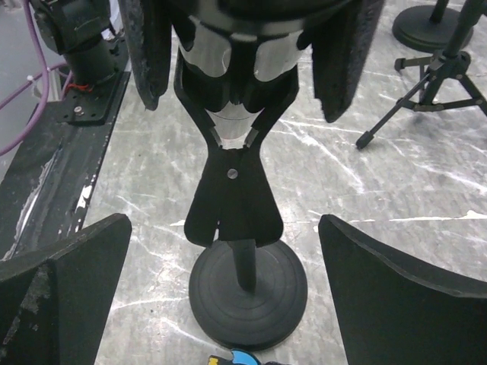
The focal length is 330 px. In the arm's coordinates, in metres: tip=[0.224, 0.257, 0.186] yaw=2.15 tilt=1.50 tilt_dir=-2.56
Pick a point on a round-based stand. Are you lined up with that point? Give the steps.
Round-based stand: pixel (248, 319)
Going straight down, the gripper lands at: (222, 222)
Gap right in the image ≈ 0.005 m
Gap up in the image ≈ -0.001 m
Image right, in the arm's axes = (cos(yaw), sin(yaw)) = (cos(2.15), sin(2.15)) = (-0.547, 0.837)
Image up, in the arm's axes = (-sin(yaw), cos(yaw)) = (-0.837, -0.547)
Move = gap right × image right + gap up × image up = 0.005 × (-0.547, 0.837) + (-0.001) × (-0.837, -0.547) = (-0.002, 0.005) m
Goal = tip + move = (0.224, 0.257) + (-0.002, 0.005) = (0.222, 0.262) m
Length of the move = √((-0.002)² + 0.005²) = 0.005 m
Lined up (within 0.02 m)? 0.005 < 0.02, so yes
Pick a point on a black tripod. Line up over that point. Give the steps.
Black tripod: pixel (450, 62)
Going straight down, the gripper lands at: (222, 222)
Gap right in the image ≈ 0.228 m
Gap up in the image ≈ 0.236 m
Image right, in the arm's axes = (cos(yaw), sin(yaw)) = (cos(2.15), sin(2.15)) = (-0.547, 0.837)
Image up, in the arm's axes = (-sin(yaw), cos(yaw)) = (-0.837, -0.547)
Move = gap right × image right + gap up × image up = 0.228 × (-0.547, 0.837) + 0.236 × (-0.837, -0.547) = (-0.322, 0.062) m
Goal = tip + move = (0.224, 0.257) + (-0.322, 0.062) = (-0.098, 0.319) m
Length of the move = √((-0.322)² + 0.062²) = 0.328 m
Lined up already (within 0.02 m)? 0.328 ≥ 0.02, so no
